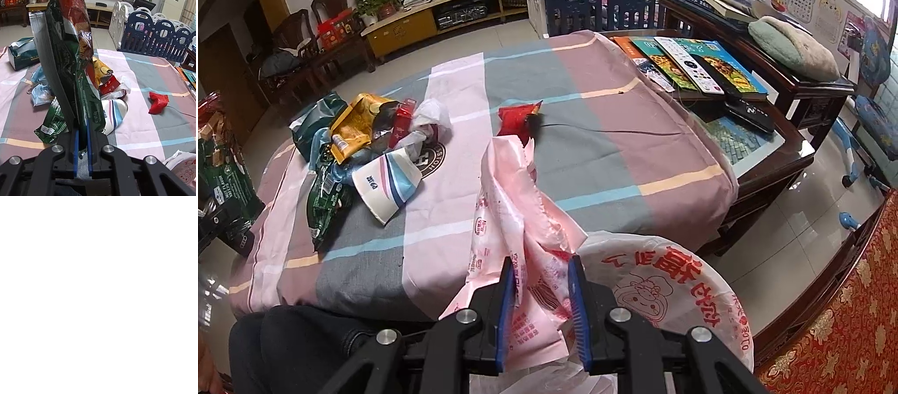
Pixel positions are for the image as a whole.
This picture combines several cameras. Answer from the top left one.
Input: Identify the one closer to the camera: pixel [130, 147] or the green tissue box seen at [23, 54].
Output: pixel [130, 147]
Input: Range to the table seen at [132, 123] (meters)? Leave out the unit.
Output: 0.364
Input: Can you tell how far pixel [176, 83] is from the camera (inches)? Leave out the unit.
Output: 21.9
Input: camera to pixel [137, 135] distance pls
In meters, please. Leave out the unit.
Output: 0.340
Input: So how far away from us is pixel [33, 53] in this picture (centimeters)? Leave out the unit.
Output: 42.0
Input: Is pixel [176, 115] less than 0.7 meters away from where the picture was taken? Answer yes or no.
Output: Yes.
